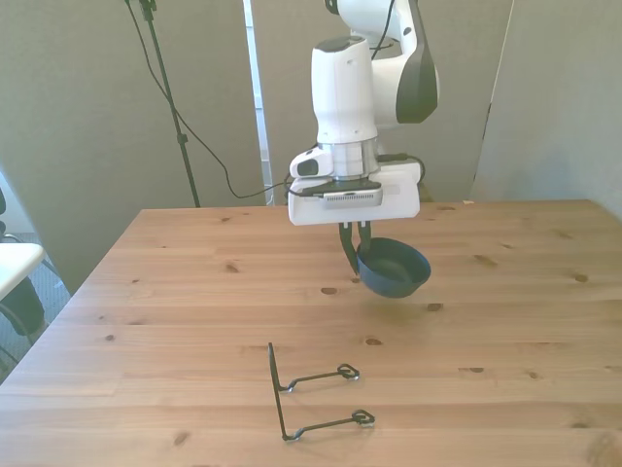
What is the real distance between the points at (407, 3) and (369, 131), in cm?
26.3
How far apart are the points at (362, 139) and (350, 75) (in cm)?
8.2
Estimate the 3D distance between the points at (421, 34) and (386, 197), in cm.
25.8
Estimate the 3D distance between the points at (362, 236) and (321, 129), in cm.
17.9
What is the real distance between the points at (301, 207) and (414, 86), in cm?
23.6
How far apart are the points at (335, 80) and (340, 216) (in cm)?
19.6
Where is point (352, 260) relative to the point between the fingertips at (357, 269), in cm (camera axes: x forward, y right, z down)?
-1.9, -1.0, -1.8
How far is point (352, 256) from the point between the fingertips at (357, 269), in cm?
3.4
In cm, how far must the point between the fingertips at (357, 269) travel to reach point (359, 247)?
4.8
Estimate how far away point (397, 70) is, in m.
0.547
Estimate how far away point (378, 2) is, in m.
0.639
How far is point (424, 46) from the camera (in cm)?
57.2
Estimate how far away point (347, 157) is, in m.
0.524
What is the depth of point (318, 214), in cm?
59.0
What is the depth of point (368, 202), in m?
0.574
